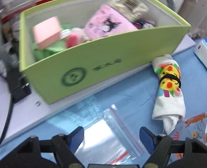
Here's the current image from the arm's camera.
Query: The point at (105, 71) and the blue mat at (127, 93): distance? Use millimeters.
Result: 57mm
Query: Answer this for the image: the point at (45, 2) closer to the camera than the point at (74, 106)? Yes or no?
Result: No
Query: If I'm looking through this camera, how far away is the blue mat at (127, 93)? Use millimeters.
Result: 216mm
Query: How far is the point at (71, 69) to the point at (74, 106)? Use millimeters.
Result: 73mm
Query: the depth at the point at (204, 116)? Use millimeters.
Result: 115mm
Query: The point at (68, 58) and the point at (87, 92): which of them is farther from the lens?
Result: The point at (87, 92)
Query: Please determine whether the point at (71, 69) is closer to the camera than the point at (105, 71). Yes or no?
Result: Yes
